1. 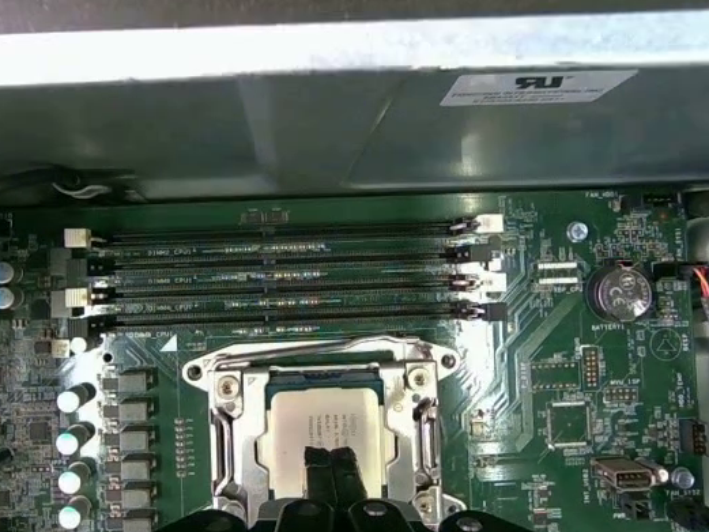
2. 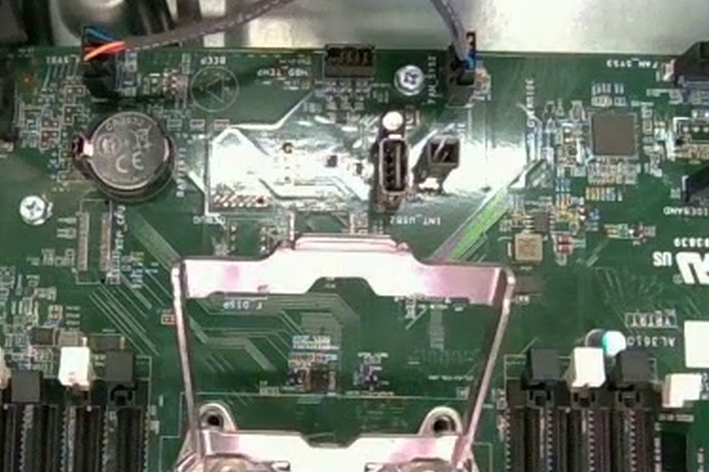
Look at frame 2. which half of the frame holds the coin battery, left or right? left
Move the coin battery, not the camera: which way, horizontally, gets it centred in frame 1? left
